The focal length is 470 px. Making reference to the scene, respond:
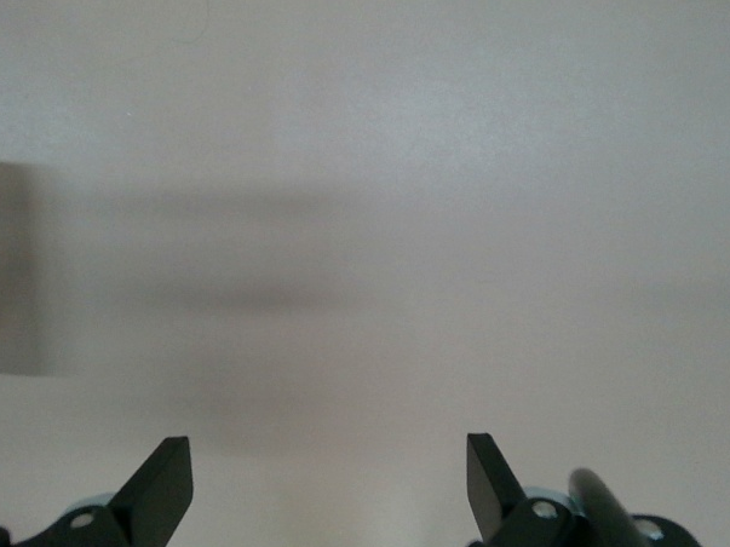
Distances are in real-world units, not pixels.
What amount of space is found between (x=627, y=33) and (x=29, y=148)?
650mm

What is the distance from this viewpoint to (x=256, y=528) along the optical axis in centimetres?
62.0

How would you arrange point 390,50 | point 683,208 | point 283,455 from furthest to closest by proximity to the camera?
point 283,455, point 683,208, point 390,50

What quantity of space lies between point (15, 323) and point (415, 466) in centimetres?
52.2

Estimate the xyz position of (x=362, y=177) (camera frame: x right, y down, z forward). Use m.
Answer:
(-0.003, -0.105, 0.514)

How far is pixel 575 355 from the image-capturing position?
0.56 metres

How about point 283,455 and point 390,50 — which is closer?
point 390,50

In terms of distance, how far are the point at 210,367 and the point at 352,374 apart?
0.17m

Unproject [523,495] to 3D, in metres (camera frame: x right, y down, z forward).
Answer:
(0.040, 0.056, 0.117)

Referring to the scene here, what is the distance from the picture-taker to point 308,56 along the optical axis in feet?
1.59

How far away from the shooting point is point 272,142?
0.51 metres

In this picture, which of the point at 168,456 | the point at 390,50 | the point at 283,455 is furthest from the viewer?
the point at 283,455

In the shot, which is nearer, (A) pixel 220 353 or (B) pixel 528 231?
(B) pixel 528 231

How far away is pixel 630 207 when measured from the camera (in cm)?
52.2

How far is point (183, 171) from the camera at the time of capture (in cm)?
51.2

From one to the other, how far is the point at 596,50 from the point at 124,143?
1.680ft

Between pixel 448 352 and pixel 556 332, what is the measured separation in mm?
130

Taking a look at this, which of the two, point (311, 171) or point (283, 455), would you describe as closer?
point (311, 171)

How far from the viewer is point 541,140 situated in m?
0.51

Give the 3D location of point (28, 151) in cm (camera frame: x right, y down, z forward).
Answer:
(-37.1, -13.4, 50.6)

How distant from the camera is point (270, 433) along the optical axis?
587mm

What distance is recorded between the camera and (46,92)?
0.49m

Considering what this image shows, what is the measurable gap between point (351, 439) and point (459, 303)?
0.722 feet
